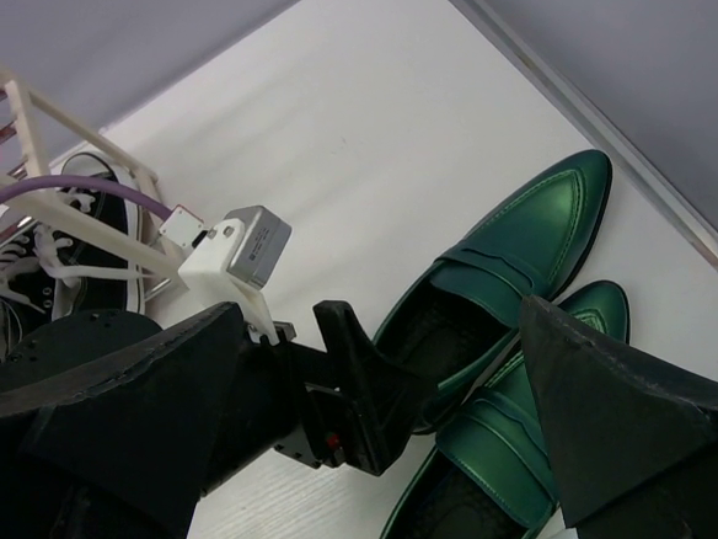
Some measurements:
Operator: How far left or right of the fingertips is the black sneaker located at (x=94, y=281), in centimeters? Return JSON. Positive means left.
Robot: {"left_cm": 29.5}
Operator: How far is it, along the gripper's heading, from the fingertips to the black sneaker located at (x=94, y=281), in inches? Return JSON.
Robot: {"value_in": 8.0}
